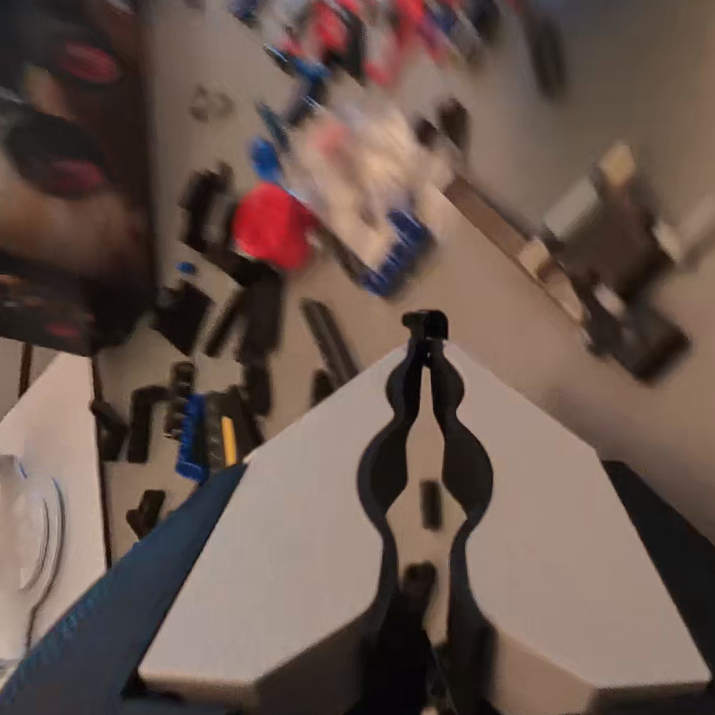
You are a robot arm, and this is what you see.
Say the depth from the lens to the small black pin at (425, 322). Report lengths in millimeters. Approx. 148 mm.
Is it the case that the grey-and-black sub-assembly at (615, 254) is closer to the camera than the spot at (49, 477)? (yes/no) Yes.
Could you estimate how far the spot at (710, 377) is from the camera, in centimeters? Approx. 13.9 cm.
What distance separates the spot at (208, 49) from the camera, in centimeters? Approx. 37.0 cm.
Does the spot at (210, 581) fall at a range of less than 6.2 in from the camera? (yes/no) Yes.
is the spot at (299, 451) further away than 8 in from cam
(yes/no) No.
